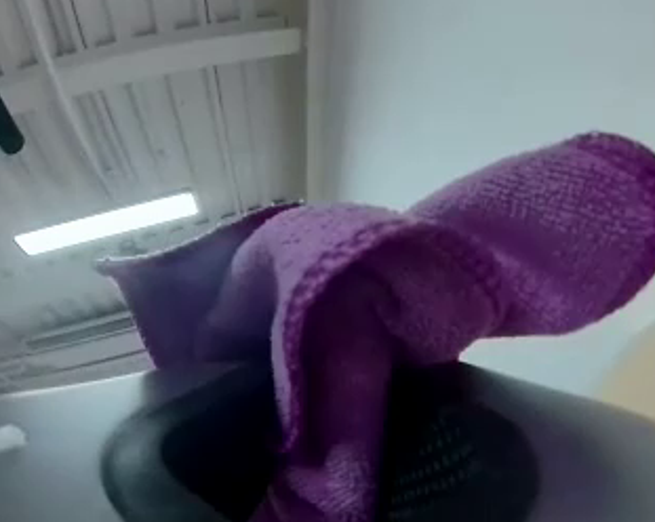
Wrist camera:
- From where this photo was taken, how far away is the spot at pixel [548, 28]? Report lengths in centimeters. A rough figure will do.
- approx. 52 cm
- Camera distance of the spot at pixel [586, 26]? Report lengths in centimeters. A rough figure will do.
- approx. 44 cm
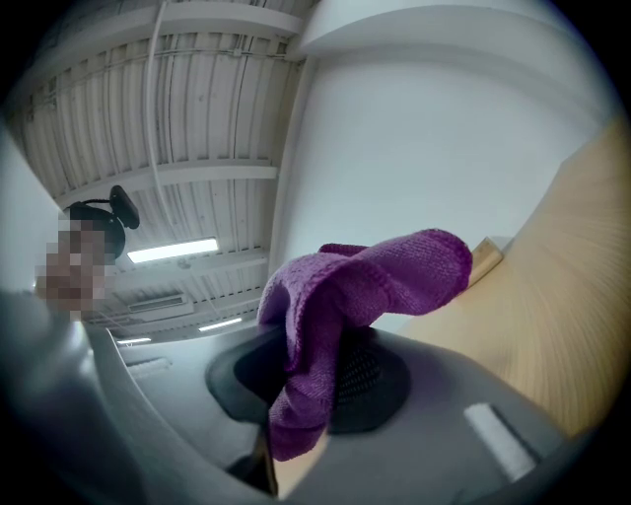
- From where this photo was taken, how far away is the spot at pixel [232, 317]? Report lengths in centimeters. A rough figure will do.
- approx. 378 cm
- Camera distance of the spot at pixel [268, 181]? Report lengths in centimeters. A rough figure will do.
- approx. 192 cm
